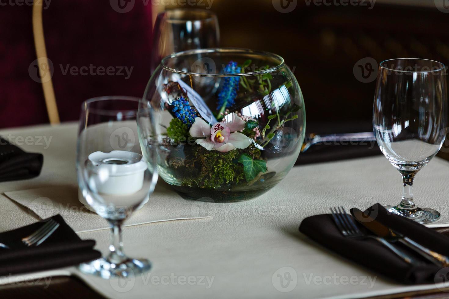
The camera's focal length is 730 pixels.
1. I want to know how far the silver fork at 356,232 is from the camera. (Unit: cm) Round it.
76 centimetres.
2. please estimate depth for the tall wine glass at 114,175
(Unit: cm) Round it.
68 centimetres.
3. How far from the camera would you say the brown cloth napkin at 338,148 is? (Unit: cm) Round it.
101 centimetres.
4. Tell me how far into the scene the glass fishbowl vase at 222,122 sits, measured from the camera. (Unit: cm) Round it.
80 centimetres.
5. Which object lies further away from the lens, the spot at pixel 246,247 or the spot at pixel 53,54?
The spot at pixel 53,54.
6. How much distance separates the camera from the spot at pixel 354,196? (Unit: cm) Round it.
88 centimetres.
